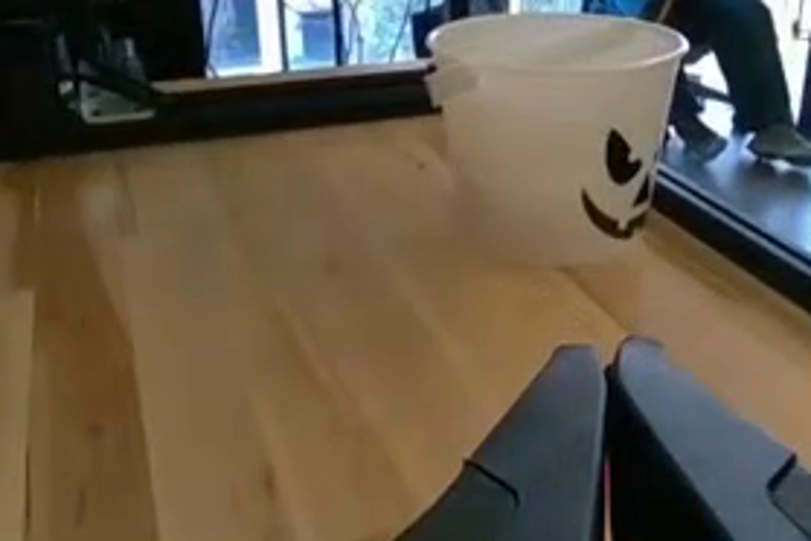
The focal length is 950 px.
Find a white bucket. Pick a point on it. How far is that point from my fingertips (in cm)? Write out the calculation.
Where the fingertips would meet: at (615, 383), depth ~ 10.9 cm
White bucket: at (553, 79), depth ~ 47.6 cm
Forward = object depth - fingertip depth = 47.6 - 10.9 = 36.7 cm
Right of the fingertips ~ 0.4 cm
Down from the fingertips ~ -9.0 cm
Distance = sqrt(forward**2 + right**2 + down**2) = sqrt(36.7**2 + 0.4**2 + (-9.0)**2) = 37.8 cm
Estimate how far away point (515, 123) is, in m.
0.49
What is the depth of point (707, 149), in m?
3.38
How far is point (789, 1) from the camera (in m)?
3.72
